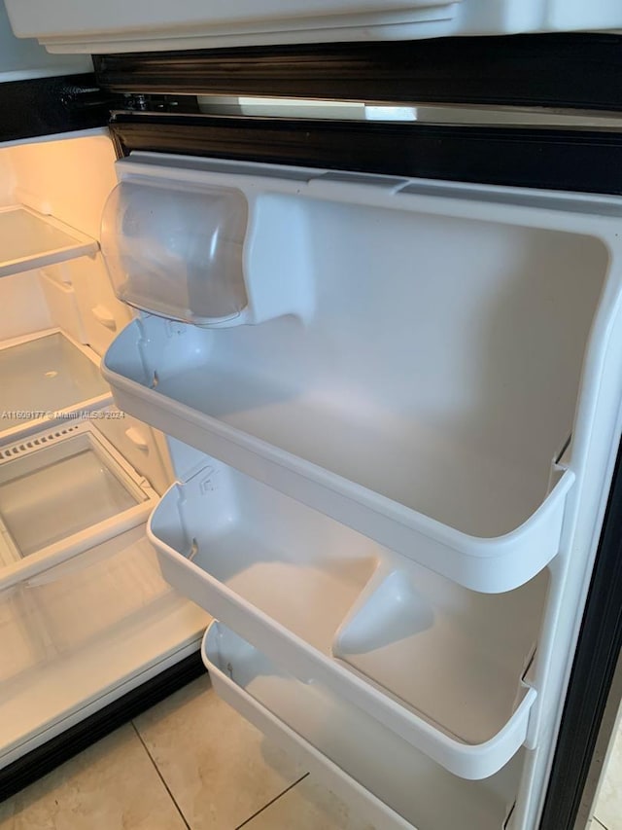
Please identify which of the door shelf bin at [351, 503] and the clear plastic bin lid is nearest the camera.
The door shelf bin
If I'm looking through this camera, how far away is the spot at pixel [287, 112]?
102 cm
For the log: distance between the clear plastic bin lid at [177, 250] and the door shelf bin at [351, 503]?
41 cm
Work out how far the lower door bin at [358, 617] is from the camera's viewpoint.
117 cm
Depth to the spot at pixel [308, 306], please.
115 cm
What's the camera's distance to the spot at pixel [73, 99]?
124 cm
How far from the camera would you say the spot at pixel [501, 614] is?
114 cm
